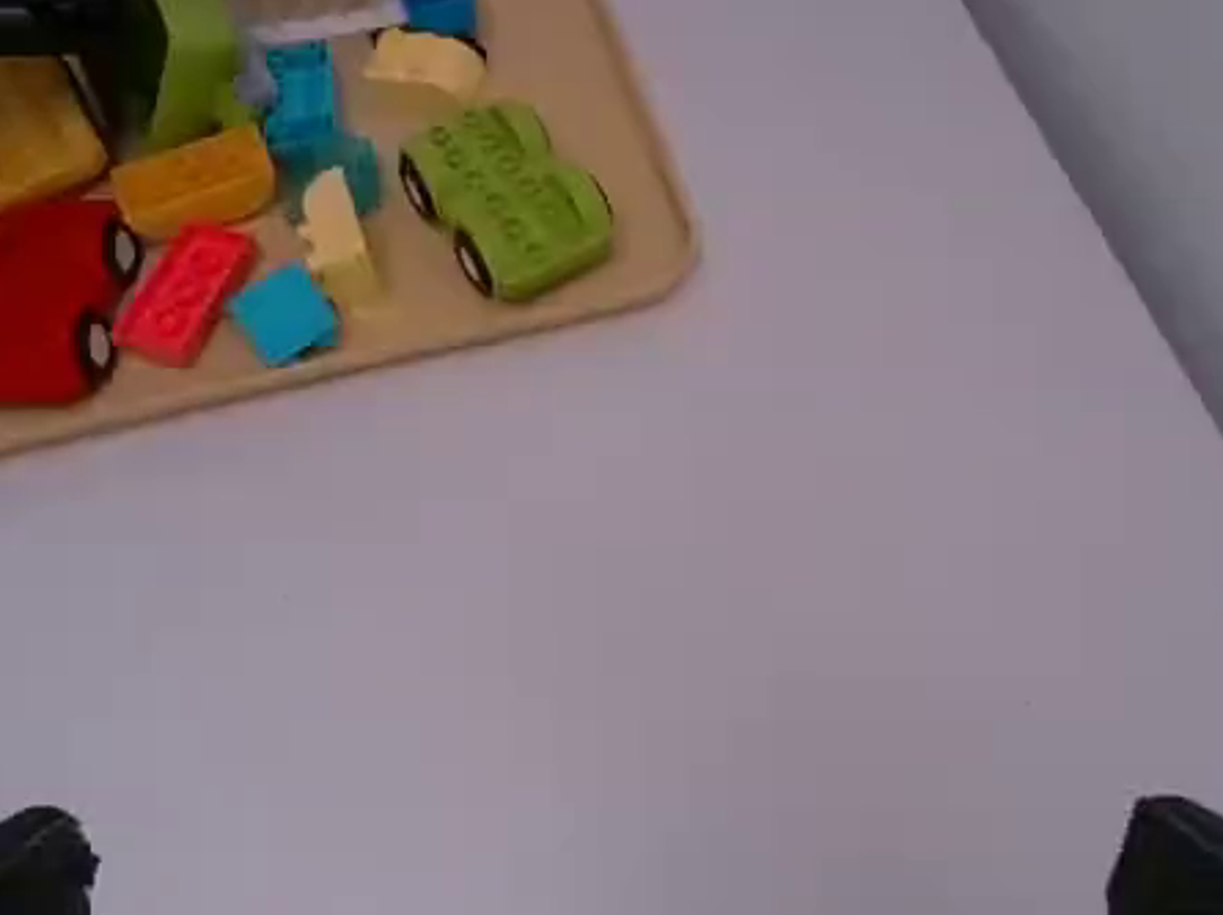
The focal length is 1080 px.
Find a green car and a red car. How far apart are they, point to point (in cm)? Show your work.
Green car: pixel (518, 210), depth ~ 43.4 cm
Red car: pixel (23, 322), depth ~ 41.3 cm
Offset in the image plane ~ 19.5 cm
Depth offset = 43.4 - 41.3 = 2.1 cm
Distance = sqrt(offset in the image plane**2 + depth offset**2) = sqrt(19.5**2 + 2.1**2) = 19.6 cm
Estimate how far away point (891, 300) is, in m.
0.435
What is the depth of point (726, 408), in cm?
41.3
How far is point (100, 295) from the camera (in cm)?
42.9
